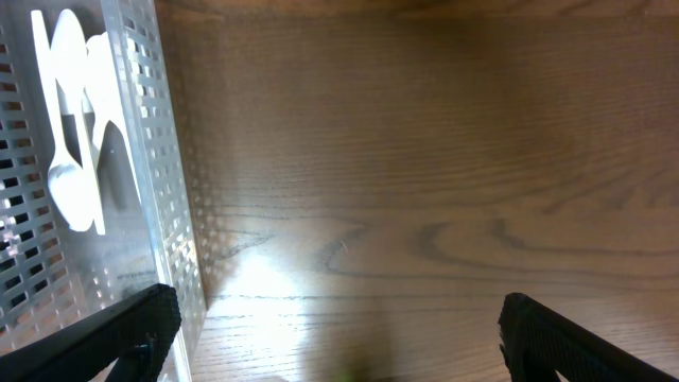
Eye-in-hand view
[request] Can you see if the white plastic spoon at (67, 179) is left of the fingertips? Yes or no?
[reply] yes
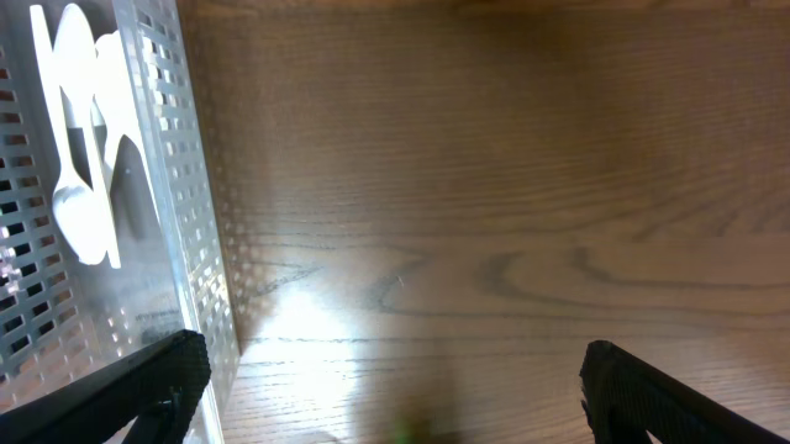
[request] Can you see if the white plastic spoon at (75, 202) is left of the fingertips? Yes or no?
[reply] yes
